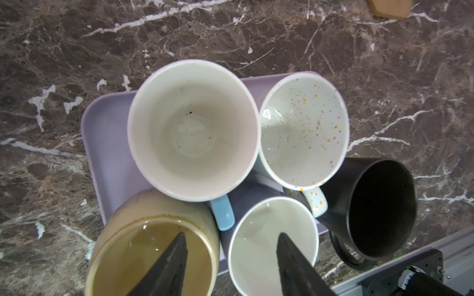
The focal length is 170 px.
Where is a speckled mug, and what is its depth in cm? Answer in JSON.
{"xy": [303, 111], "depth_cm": 18.4}
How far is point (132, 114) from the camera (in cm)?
9.4
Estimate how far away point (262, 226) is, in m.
0.224
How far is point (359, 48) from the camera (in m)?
0.266
